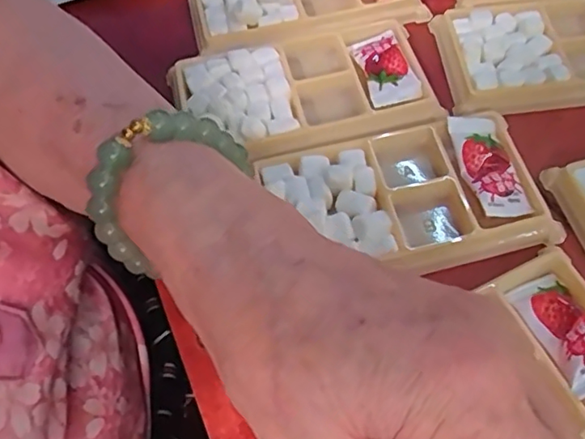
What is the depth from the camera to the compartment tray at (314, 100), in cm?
29.7
